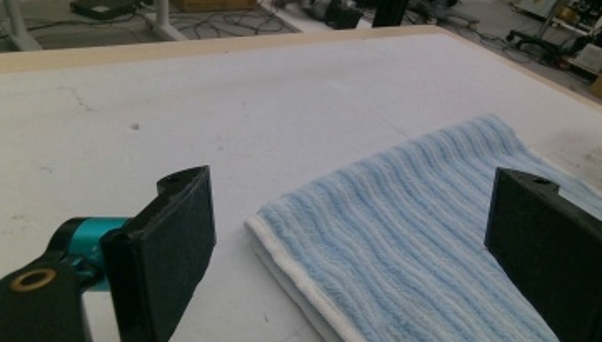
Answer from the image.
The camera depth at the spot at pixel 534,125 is 37.7 centimeters.
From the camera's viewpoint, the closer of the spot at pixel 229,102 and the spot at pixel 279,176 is the spot at pixel 279,176.
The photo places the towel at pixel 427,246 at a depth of 21.2 centimeters.
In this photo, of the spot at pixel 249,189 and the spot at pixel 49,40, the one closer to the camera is the spot at pixel 249,189.
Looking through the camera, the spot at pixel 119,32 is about 179.1 centimeters away.
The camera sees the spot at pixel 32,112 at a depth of 23.7 centimeters.
